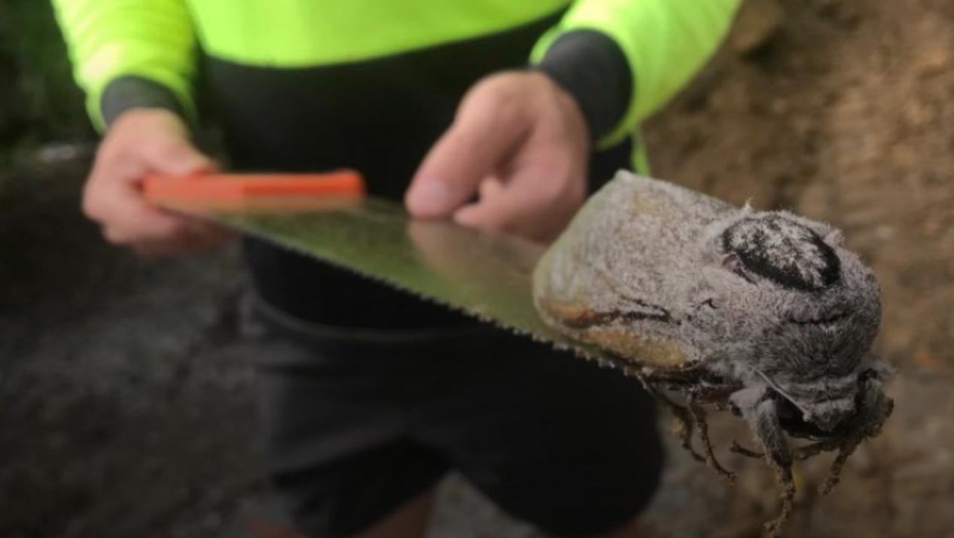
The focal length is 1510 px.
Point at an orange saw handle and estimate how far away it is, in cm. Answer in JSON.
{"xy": [251, 187], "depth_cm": 86.8}
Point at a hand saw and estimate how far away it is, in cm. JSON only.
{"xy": [376, 239], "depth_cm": 78.8}
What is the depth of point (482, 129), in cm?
81.7
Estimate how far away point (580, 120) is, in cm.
86.1
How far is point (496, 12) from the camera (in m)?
0.96
